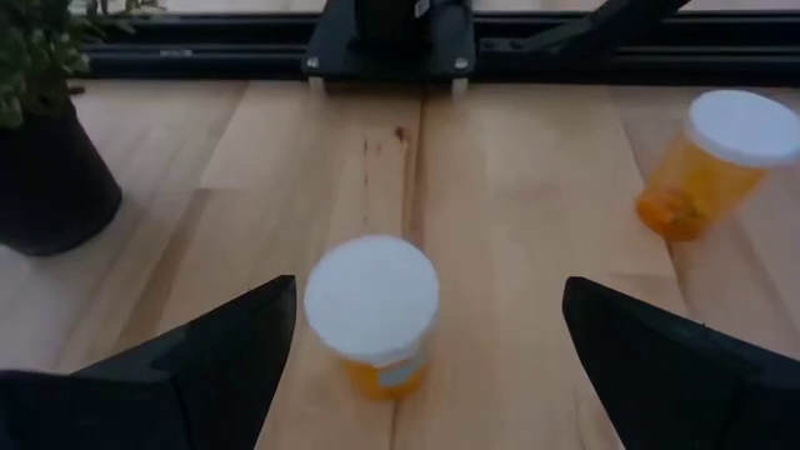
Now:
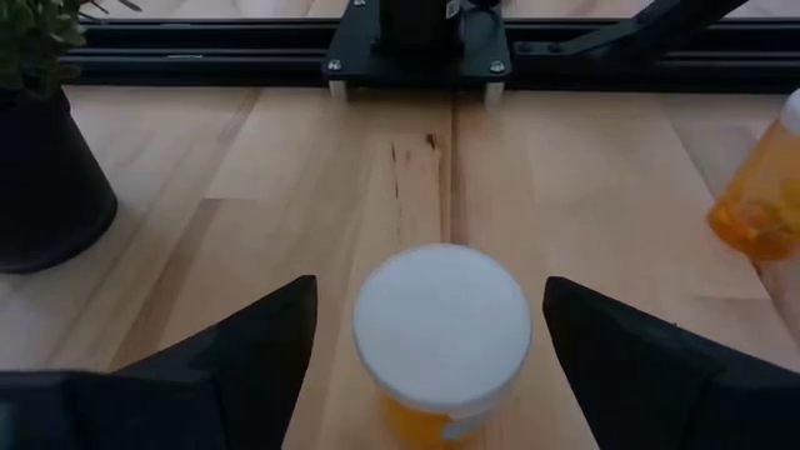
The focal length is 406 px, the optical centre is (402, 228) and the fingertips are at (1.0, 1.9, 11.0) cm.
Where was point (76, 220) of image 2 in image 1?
[87, 210]
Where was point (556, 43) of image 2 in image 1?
[518, 39]
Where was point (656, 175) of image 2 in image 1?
[598, 165]
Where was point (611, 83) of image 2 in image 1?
[569, 76]
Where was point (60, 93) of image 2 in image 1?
[71, 103]
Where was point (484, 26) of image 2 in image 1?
[455, 20]
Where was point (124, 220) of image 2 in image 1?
[128, 209]
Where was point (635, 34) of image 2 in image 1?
[588, 32]
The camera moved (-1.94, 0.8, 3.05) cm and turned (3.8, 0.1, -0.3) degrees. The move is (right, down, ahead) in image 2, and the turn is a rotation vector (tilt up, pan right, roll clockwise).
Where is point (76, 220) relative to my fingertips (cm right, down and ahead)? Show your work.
In image 1: (87, 210)
Lens distortion: small
With the camera's turn undone = (87, 210) rotated by (-3.8, -0.1, 0.3) degrees = (86, 235)
Shift in y = 235 - 220 = 15 px
Pixels from centre = 235 - 228 = 7 px
Depth = (focal length * move down - pixels from centre * move ahead) / shift = (406 * 0.8 - 7 * 3.05) / 15 = (324.8 - 21.35) / 15 = 303.45 / 15 = 20.2 cm
Right of the camera ≈ -16.4 cm
Down from the camera ≈ -0.4 cm
Offset = (right, down, depth) - fingertips = (-16.4, -0.4, 20.2) - (1.0, 1.9, 11.0) = (-17.4, -2.3, 9.2) cm
Would closing now pinch that exact spot? no
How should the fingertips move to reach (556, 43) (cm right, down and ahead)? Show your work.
In image 1: (518, 39)
Lens distortion: small
With the camera's turn undone = (518, 39) rotated by (-3.8, -0.1, 0.3) degrees = (515, 71)
Shift in x = 515 - 556 = -41 px
Pixels from centre = 515 - 402 = 113 px
Depth = (focal length * move right - pixels from centre * move ahead) / shift = (406 * (-1.94) - 113 * 3.05) / (-41) = (-787.64 - 344.65) / (-41) = -1132.29 / (-41) = 27.6 cm
Right of the camera ≈ 10.6 cm
Down from the camera ≈ -12.7 cm
Offset = (right, down, depth) - fingertips = (10.6, -12.7, 27.6) - (1.0, 1.9, 11.0) = (9.6, -14.6, 16.6) cm
Would closing now pinch that exact spot? no
